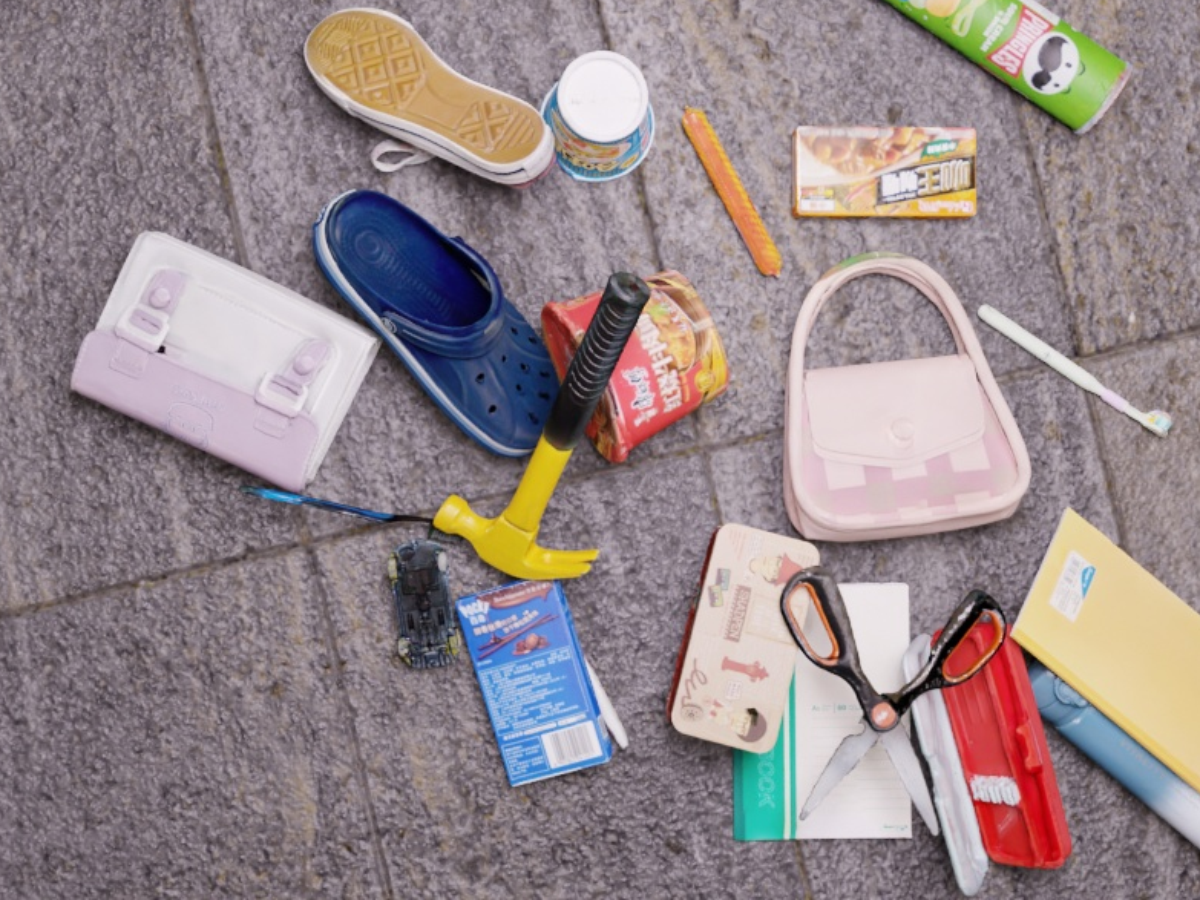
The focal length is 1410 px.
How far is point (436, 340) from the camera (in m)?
1.040
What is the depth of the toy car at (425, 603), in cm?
113.6
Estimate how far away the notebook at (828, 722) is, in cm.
116.6
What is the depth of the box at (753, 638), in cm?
112.8
